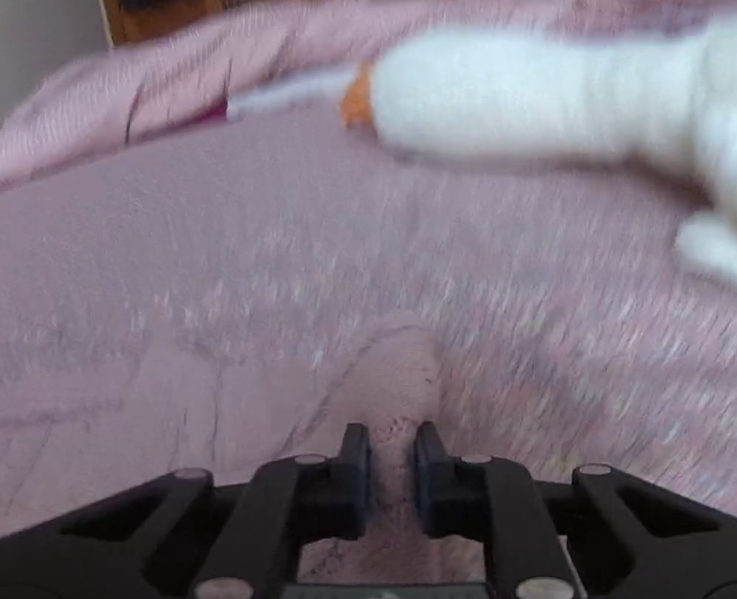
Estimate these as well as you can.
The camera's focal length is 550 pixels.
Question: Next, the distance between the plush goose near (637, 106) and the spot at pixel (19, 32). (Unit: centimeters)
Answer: It comes to 301.7 cm.

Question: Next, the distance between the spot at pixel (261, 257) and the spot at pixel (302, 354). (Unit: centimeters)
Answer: It comes to 13.0 cm.

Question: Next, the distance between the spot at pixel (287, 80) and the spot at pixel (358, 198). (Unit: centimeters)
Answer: It comes to 60.3 cm.

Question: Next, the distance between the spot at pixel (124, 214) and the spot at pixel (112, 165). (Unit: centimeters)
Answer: It comes to 32.1 cm.

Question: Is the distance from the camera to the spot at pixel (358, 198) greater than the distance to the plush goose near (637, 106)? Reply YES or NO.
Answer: YES

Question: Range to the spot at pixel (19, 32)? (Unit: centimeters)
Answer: Maybe 218.3 cm.

